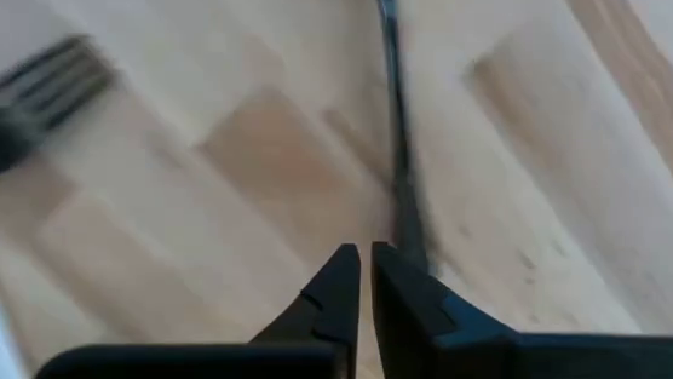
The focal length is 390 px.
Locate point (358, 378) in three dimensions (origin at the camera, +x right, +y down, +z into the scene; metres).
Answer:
(0.011, 0.089, 0.185)

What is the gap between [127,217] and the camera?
15.8cm

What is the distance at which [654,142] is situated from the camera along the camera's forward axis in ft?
0.518

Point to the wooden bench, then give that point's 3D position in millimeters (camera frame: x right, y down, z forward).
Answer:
[235, 144], at (-39, -17, 152)

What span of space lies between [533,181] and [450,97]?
0.162 feet

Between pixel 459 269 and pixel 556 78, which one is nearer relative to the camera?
pixel 556 78

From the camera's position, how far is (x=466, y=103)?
15.1 centimetres

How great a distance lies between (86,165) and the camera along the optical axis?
0.151m

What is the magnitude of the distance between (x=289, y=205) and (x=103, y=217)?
0.077 m

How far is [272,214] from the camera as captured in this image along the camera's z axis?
0.526 feet

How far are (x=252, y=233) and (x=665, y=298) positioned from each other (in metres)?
0.186

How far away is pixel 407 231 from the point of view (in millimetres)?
165

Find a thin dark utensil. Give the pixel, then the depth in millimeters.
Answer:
(396, 156), 156 millimeters

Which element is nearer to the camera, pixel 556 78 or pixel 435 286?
pixel 435 286

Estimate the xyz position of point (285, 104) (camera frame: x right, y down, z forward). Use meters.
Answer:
(-0.019, -0.032, 0.148)

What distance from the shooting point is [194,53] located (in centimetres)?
14.2

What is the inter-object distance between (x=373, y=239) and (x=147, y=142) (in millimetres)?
98

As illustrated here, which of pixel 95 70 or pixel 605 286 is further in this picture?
pixel 605 286

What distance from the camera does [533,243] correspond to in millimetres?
169
